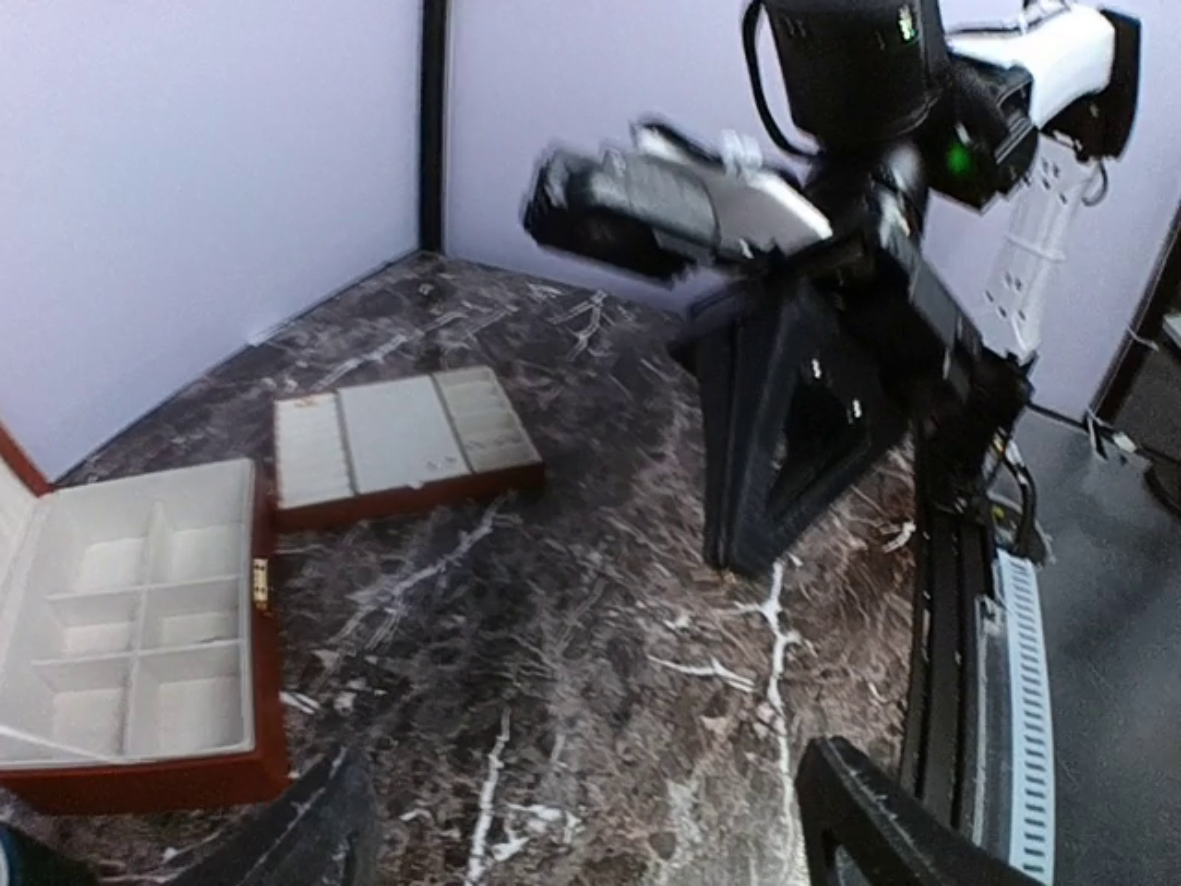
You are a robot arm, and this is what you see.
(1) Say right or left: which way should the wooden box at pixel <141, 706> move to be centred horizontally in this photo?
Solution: right
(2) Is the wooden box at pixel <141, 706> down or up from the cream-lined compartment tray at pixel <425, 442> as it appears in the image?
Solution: down
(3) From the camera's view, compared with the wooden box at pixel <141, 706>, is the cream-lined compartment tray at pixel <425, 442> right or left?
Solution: right
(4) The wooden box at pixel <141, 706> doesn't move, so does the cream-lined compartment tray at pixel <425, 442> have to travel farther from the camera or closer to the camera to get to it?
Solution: closer
